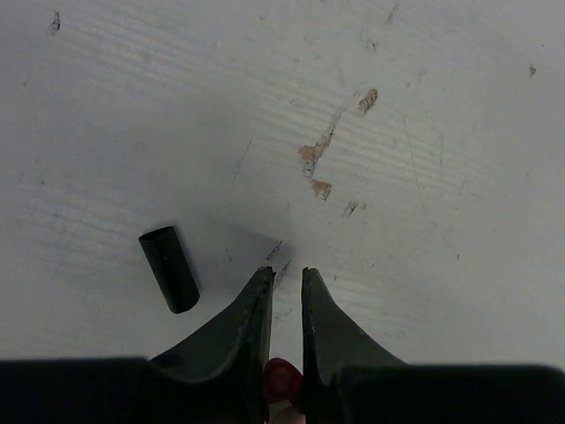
- With image x growing to the right, if the target is the black pen cap at pixel (168, 268) and the gripper is at the small pink-red pen cap at pixel (278, 391), is the error (target x minus gripper x) positive or negative? Return JSON.
- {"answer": "negative"}
- Camera's view: is leftward or rightward the way to push the black pen cap at pixel (168, 268) so it ends up touching the small pink-red pen cap at pixel (278, 391)? Return JSON.
- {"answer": "rightward"}
- If you swept your eyes down from the top edge of the picture, which of the black pen cap at pixel (168, 268) or the small pink-red pen cap at pixel (278, 391) would you come to first? Return JSON.
- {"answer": "the black pen cap"}
- Suppose the image is rotated 180 degrees. Which of the black pen cap at pixel (168, 268) or the small pink-red pen cap at pixel (278, 391) would end up nearer the top edge? Return JSON.
- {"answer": "the small pink-red pen cap"}
